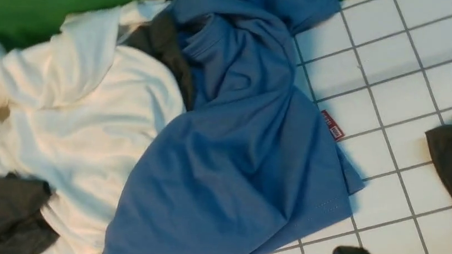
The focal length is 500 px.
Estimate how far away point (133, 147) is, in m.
0.41
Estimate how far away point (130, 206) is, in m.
0.40
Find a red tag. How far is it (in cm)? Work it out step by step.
Location: (334, 128)
Edge pixels: (326, 111), (340, 139)
Size in the image = √((340 − 326)² + (139 − 111)²) = 31 px
True size ≈ 2.8 cm
Distance from the camera = focal length × true size / size in the image = 500 × 2.8 / 31 = 45.2 cm
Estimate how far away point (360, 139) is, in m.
0.43
